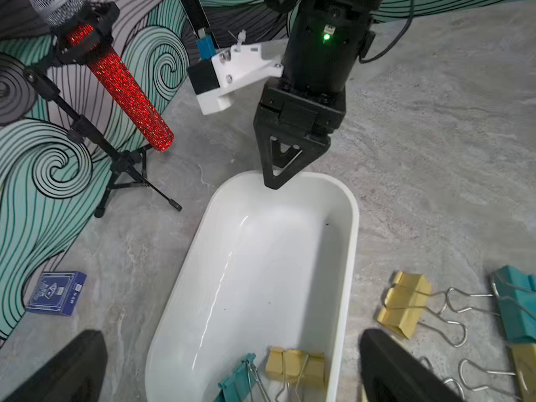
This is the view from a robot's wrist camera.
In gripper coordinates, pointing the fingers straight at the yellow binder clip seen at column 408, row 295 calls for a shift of 15.6 centimeters to the right and 9.3 centimeters down.
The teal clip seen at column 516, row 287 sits 20.8 centimeters from the camera.
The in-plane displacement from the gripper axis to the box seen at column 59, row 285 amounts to 26.9 centimeters to the left and 22.4 centimeters down.
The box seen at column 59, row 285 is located 43.0 centimeters from the end effector's fingertips.
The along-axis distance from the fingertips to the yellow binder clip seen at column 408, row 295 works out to 10.8 centimeters.
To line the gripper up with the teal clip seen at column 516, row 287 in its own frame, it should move 22.4 centimeters to the right and 6.8 centimeters down.
